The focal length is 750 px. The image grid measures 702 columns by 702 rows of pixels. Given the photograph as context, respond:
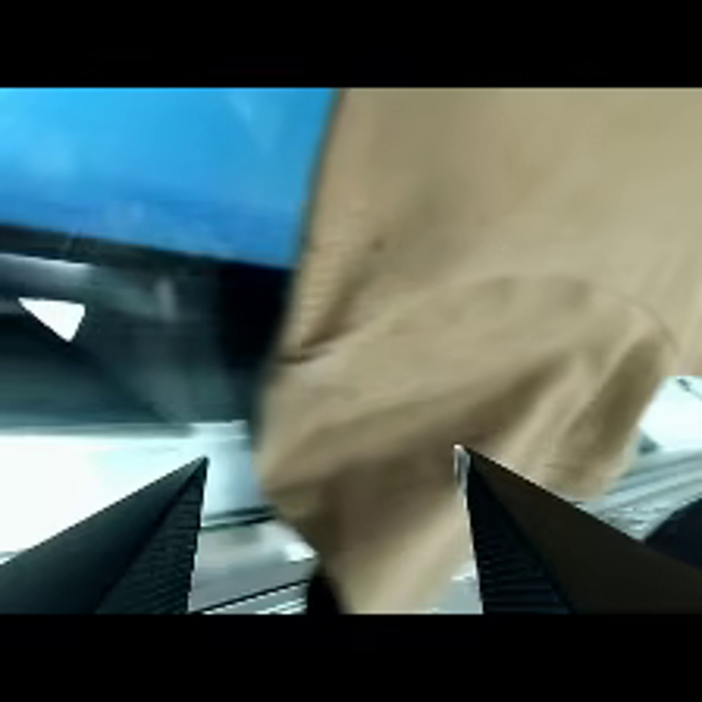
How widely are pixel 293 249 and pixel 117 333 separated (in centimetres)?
4.4

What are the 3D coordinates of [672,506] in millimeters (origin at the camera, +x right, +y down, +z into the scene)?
(240, 100, 524)

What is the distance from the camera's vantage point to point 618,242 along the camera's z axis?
0.25 meters

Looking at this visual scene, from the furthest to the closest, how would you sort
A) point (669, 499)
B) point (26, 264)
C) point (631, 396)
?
point (669, 499) > point (631, 396) > point (26, 264)

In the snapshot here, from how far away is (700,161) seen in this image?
23.9 centimetres

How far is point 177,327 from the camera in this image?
0.18 metres

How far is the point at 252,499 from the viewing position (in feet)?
0.87

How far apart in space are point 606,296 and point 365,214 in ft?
0.45

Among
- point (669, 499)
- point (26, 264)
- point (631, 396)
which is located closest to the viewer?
point (26, 264)

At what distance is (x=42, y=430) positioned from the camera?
0.598 feet

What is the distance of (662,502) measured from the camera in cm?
50.8

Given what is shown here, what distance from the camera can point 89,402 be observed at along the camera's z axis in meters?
0.18

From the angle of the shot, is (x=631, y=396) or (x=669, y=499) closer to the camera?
(x=631, y=396)

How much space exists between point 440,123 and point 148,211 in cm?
6.8

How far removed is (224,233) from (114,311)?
29 mm

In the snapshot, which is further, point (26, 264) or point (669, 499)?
point (669, 499)

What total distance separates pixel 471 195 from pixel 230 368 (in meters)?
0.08

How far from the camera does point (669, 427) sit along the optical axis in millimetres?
448

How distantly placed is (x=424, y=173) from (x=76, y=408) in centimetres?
10.1

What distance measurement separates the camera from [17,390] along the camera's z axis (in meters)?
0.17

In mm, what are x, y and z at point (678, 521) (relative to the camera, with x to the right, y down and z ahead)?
(271, 122, 580)

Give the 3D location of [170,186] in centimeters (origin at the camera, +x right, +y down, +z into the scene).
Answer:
(-3.0, -3.4, 14.5)
